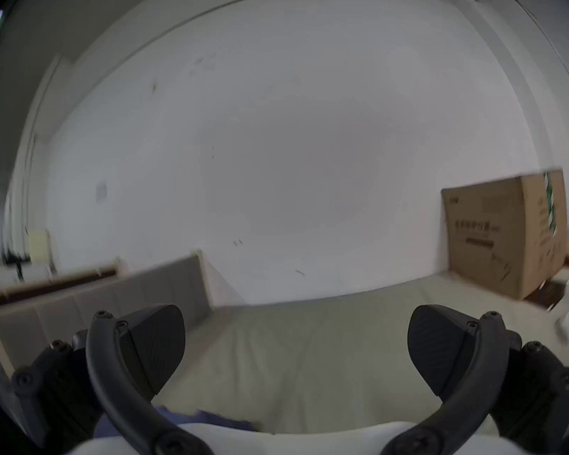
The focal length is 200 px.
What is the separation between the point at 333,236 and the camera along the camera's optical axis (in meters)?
1.069

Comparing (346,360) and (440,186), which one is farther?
(440,186)

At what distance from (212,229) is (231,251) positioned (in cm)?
18.0

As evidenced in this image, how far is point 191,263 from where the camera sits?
1.064m

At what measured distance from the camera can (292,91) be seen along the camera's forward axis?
1.046 metres

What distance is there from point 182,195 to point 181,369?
100.4 cm

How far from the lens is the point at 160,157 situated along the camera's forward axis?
1.206 meters

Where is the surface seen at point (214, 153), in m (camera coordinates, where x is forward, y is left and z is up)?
(1.142, 0.437, 0.455)

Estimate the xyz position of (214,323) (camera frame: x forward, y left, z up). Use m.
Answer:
(0.938, 0.367, -0.505)

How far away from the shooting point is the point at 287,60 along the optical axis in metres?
1.034

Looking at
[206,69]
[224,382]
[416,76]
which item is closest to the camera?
[224,382]

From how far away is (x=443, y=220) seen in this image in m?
0.962

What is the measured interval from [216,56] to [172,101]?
491 mm

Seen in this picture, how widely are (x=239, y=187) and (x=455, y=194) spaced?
1239mm

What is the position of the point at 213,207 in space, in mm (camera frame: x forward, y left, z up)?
(1161, 432, 118)

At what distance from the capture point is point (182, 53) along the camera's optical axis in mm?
1154

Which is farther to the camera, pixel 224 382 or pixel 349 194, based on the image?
pixel 349 194

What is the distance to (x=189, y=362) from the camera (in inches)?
23.60

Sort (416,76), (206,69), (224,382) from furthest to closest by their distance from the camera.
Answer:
(206,69)
(416,76)
(224,382)

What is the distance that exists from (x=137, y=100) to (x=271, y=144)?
143.0cm

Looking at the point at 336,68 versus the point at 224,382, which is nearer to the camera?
the point at 224,382

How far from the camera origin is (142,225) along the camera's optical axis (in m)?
1.259

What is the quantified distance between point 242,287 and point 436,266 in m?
1.191
